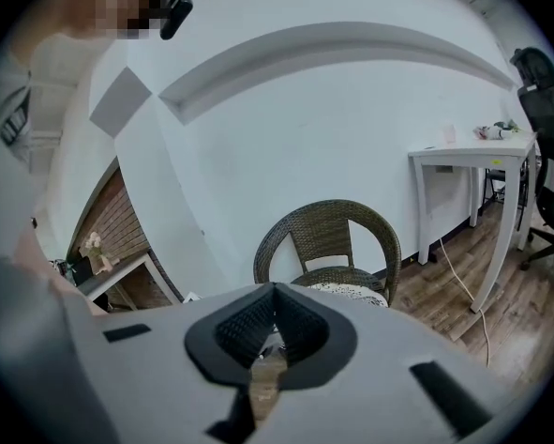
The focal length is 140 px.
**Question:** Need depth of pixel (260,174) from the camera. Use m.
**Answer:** 0.673

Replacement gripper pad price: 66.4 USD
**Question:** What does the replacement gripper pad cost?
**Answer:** The replacement gripper pad costs 66.4 USD.

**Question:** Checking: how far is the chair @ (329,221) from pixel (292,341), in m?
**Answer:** 0.598

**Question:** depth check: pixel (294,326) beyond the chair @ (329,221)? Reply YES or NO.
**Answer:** NO.

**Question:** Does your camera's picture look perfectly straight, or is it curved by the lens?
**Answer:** Curved by a fisheye lens.

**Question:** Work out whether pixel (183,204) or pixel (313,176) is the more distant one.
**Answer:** pixel (313,176)

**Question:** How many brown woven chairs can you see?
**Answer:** There is one brown woven chair.

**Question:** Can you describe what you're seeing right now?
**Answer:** I see a room with white walls and a wood-look floor, with a brown woven chair in front of me, a white table and a black office chair to the right, and my gripper at the bottom of the view.

